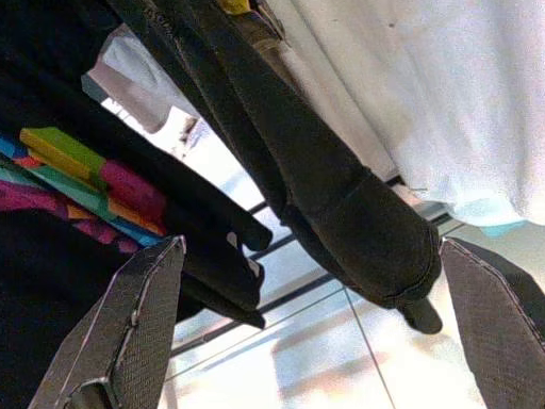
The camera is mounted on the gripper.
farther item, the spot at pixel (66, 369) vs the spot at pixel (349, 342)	The spot at pixel (349, 342).
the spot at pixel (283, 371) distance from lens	81.9 cm.
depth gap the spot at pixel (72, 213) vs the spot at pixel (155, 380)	34.9 cm.
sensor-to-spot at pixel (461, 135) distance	45.4 cm.
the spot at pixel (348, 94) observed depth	48.8 cm.
